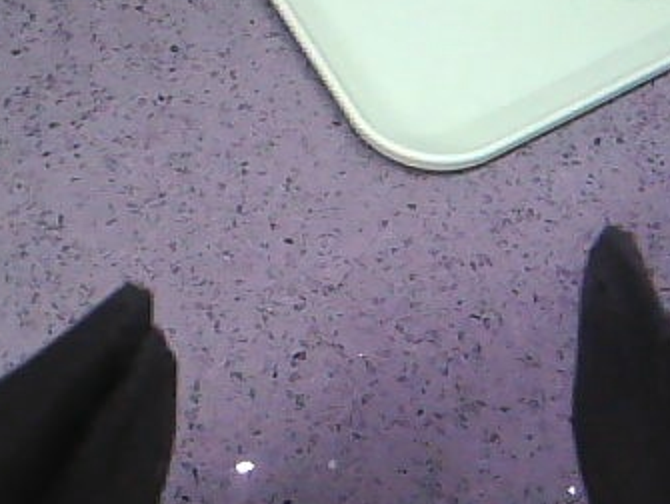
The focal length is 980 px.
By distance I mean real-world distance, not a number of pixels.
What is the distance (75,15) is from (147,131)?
2.26 inches

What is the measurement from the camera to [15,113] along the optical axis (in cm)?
33.5

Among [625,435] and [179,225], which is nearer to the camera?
[625,435]

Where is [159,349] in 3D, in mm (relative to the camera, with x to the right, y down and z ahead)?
(-19, 10, 110)

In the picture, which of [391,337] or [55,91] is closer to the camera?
[391,337]

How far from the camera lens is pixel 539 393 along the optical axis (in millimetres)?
295

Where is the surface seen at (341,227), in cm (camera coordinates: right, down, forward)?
(0.2, -0.8, 31.8)

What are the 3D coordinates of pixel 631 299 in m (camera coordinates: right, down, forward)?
(0.032, 0.005, 0.105)

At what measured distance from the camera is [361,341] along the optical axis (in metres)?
0.302

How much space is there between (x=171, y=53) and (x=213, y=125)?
0.034 metres

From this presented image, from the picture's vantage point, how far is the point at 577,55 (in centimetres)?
34.5

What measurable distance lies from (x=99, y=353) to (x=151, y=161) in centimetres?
23.8

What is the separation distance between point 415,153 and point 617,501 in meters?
0.221

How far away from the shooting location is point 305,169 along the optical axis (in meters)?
0.327

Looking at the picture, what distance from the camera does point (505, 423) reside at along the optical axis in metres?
0.292

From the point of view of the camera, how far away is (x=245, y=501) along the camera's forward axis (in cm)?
28.3

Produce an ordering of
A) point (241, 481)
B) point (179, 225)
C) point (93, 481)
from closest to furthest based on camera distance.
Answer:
point (93, 481) → point (241, 481) → point (179, 225)

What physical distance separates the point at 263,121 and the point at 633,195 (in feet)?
0.419

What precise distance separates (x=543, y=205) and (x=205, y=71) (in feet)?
0.414

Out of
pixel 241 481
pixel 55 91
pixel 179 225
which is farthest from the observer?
pixel 55 91

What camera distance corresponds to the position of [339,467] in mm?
287

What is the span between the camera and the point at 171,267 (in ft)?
1.022

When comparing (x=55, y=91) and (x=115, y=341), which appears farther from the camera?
(x=55, y=91)
